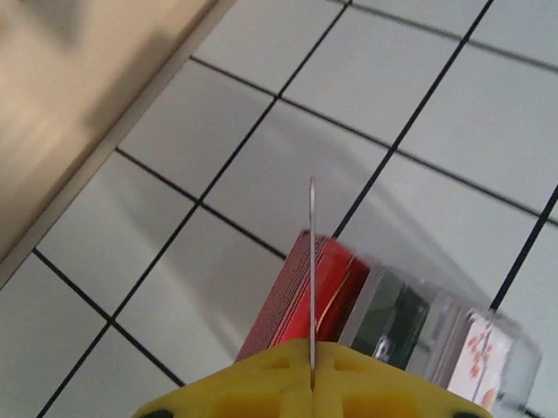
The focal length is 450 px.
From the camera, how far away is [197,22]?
0.42 m

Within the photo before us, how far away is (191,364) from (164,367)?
19mm

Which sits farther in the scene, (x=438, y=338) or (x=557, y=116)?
(x=557, y=116)

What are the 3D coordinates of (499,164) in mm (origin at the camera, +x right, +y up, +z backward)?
(137, 28, -270)

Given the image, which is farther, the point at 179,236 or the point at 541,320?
the point at 179,236

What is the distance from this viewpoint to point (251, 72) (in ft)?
1.17

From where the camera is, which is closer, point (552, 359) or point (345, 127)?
point (552, 359)

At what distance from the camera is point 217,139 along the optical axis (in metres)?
0.34

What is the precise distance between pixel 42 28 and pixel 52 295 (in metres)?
0.19

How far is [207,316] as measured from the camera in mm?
290

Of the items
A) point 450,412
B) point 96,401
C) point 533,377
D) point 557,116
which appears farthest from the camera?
point 96,401

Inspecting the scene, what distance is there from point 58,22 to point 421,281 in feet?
1.02

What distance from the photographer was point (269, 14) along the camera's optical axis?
1.236 ft

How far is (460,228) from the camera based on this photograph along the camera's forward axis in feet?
0.86

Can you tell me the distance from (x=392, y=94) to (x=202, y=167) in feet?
0.48

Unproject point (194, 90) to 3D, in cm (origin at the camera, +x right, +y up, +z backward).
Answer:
(-6.8, 9.7, -36.8)

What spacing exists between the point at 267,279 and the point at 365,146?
0.364ft

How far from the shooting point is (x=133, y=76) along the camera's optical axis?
15.56 inches

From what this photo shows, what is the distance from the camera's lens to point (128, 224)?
0.34m

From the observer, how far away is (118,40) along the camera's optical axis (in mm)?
369

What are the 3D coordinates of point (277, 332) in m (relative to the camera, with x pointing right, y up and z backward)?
(-0.001, -0.052, -0.190)

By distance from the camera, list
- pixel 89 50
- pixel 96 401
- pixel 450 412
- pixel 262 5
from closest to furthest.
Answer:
pixel 450 412 < pixel 96 401 < pixel 89 50 < pixel 262 5

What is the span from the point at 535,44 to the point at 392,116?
4.29 inches
